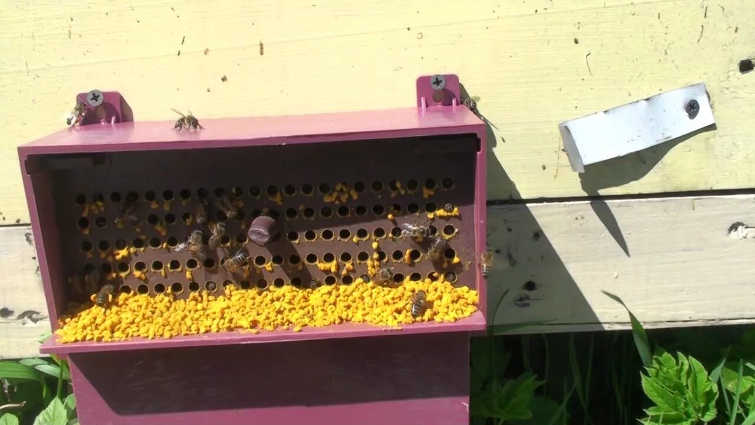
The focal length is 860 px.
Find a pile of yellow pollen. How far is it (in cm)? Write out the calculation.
Location: (264, 310)
Opposite edges: (59, 322), (476, 298)
Apparent span = √((476 − 59)² + (322 − 298)²) = 418 px
Actual span ≈ 20.1 cm
Distance from the camera = focal length × actual span ÷ apparent span = 860 × 20.1 ÷ 418 = 41.4 cm
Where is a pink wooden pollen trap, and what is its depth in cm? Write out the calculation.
Location: (297, 207)
Opposite edges: (37, 249), (479, 268)
Apparent span = √((479 − 37)² + (268 − 249)²) = 442 px
Actual span ≈ 21.8 cm
Distance from the camera = focal length × actual span ÷ apparent span = 860 × 21.8 ÷ 442 = 42.4 cm
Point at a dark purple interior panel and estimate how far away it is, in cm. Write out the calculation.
Location: (266, 195)
Opposite edges: (57, 222), (471, 198)
Apparent span = √((471 − 57)² + (222 − 198)²) = 415 px
Actual span ≈ 20.4 cm
Distance from the camera = focal length × actual span ÷ apparent span = 860 × 20.4 ÷ 415 = 42.3 cm
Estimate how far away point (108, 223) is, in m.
0.43
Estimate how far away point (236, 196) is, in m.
0.43
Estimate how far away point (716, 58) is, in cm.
46.1
